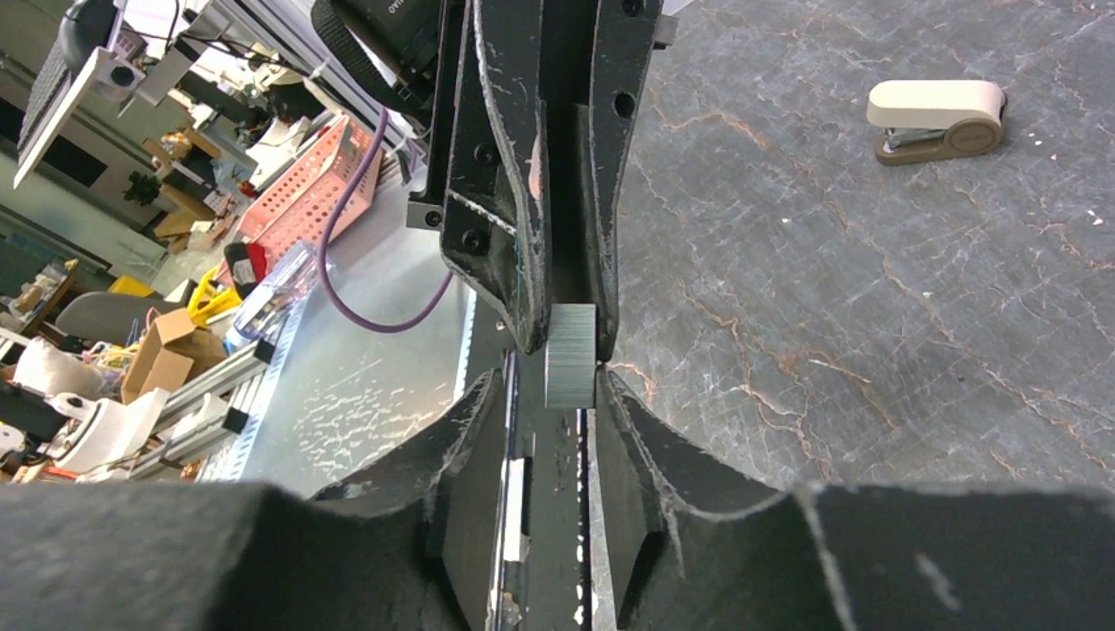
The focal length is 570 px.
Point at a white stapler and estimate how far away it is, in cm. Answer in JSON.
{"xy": [939, 117], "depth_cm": 30.9}
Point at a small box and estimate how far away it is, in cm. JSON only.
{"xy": [179, 351], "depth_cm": 239.7}
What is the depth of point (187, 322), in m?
2.501
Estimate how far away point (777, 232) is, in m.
0.373
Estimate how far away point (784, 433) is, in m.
0.299
